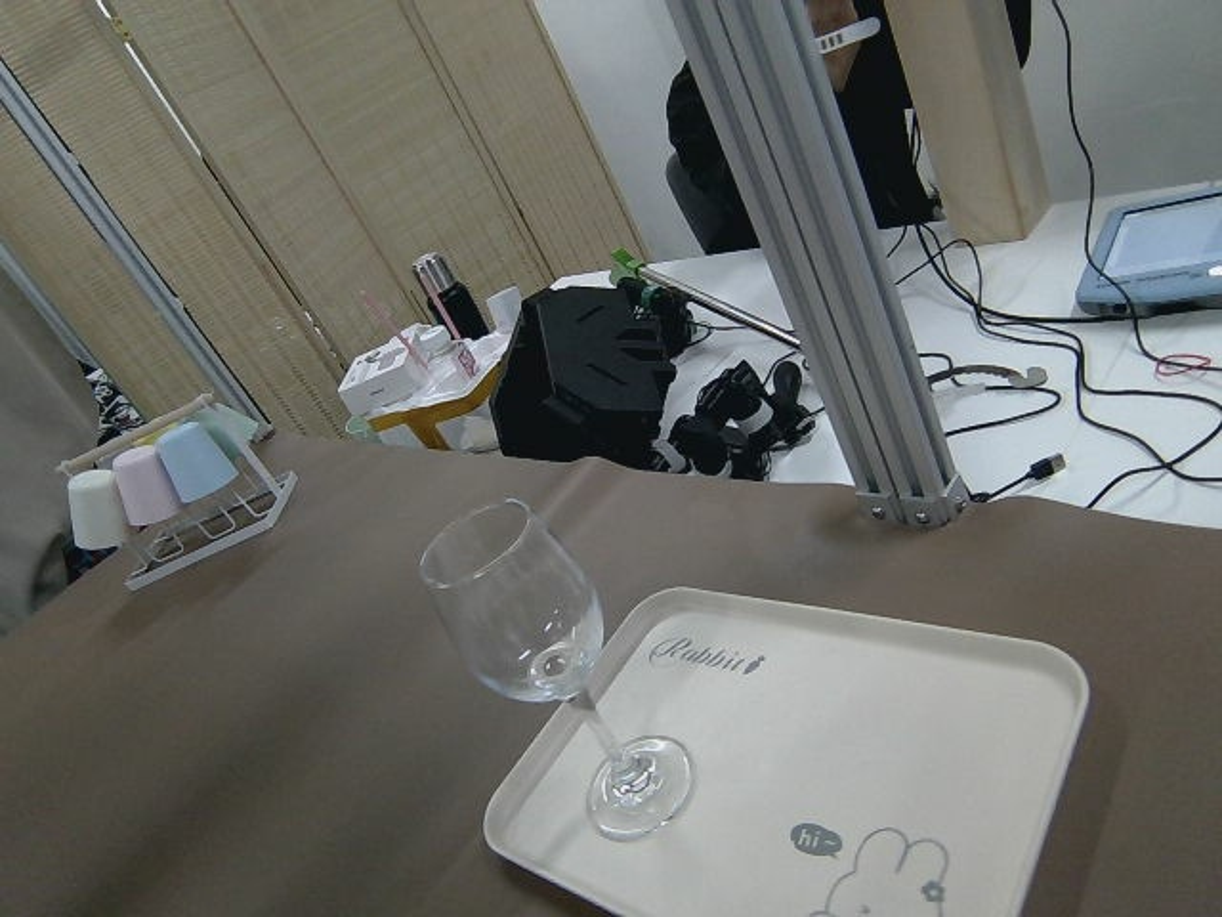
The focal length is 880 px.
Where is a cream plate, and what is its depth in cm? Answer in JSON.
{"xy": [879, 744], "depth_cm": 47.7}
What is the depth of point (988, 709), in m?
0.464
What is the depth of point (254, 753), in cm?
74.1
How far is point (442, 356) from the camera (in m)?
1.256
